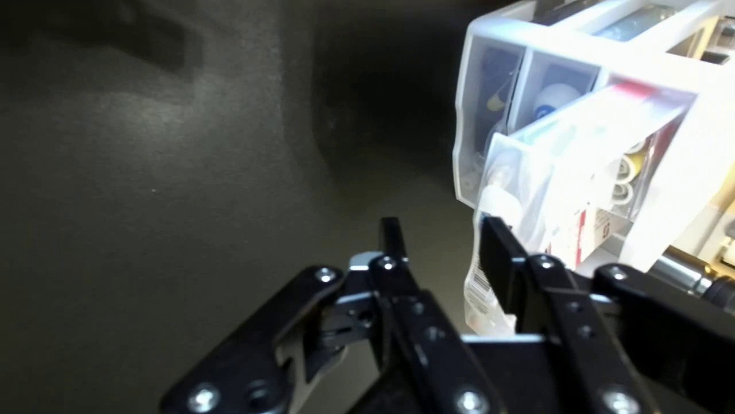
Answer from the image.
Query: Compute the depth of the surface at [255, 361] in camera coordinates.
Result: The surface at [255, 361] sits about 8.7 centimetres away.
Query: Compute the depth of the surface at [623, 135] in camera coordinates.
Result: The surface at [623, 135] sits about 21.5 centimetres away.
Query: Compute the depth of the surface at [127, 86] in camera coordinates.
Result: The surface at [127, 86] sits about 19.9 centimetres away.
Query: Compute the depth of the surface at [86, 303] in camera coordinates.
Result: The surface at [86, 303] sits about 23.5 centimetres away.
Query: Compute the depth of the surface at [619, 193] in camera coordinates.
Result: The surface at [619, 193] sits about 28.5 centimetres away.
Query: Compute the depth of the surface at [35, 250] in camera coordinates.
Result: The surface at [35, 250] sits about 20.6 centimetres away.
